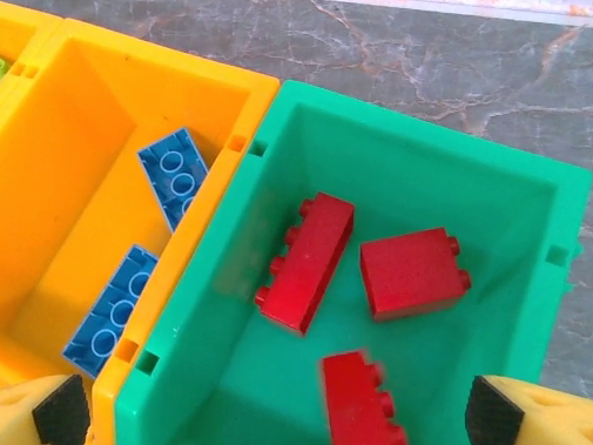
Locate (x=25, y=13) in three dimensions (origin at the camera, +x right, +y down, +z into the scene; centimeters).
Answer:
(-13.9, -10.7, 22.6)

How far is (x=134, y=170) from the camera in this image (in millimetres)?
272

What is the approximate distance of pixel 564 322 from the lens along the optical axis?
0.722 feet

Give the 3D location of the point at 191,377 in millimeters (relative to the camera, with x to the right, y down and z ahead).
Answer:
(-43, 63, 184)

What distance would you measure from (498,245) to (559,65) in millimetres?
137

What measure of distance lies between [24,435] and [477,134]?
0.830 ft

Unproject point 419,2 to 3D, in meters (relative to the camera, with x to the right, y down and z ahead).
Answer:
(0.080, -0.143, 0.302)

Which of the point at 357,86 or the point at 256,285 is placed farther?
the point at 357,86

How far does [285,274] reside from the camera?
20.7cm

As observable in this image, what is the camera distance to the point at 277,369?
22.3 cm

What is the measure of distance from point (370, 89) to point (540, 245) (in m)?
0.156

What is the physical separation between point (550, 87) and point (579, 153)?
0.144ft

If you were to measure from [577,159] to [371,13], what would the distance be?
0.501ft

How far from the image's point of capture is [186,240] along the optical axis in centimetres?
17.2

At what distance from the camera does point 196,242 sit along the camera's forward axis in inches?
6.77

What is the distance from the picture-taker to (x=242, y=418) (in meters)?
0.216

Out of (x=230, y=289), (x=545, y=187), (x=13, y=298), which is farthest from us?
(x=13, y=298)

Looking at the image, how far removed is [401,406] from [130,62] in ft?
0.669

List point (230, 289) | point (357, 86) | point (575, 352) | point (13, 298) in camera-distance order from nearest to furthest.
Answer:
1. point (230, 289)
2. point (575, 352)
3. point (13, 298)
4. point (357, 86)

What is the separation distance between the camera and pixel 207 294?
16.7 centimetres

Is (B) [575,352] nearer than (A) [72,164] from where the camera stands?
Yes

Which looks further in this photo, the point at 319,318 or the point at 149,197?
the point at 149,197

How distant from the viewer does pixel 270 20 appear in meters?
0.309
